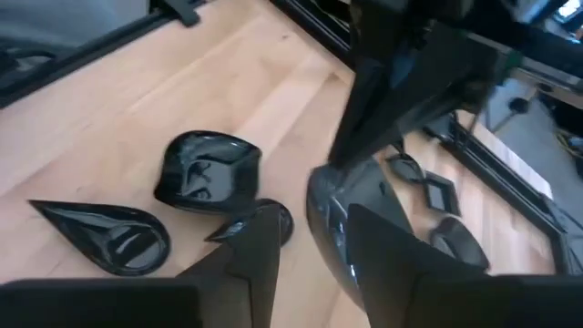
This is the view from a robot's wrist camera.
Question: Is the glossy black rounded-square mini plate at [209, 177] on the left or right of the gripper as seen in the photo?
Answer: left

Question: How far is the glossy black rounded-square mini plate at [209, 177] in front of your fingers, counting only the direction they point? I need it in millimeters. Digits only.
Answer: 148

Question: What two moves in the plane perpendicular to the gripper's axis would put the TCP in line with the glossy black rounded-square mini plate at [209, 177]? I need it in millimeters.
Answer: left 82; down 46

